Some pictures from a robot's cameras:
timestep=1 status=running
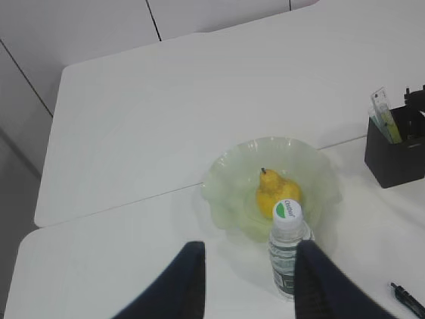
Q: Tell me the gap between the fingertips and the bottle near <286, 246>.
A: 0.311 m from the fingertips.
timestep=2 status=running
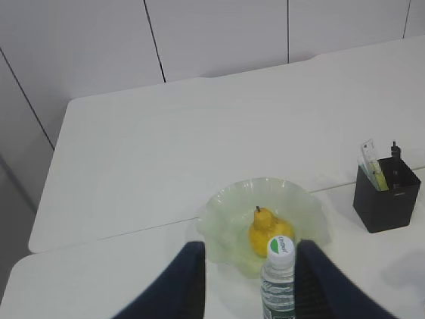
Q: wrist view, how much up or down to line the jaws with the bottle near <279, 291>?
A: Around 0.227 m down, I think.
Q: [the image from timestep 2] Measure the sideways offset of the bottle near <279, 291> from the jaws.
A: Close to 0.041 m to the right.
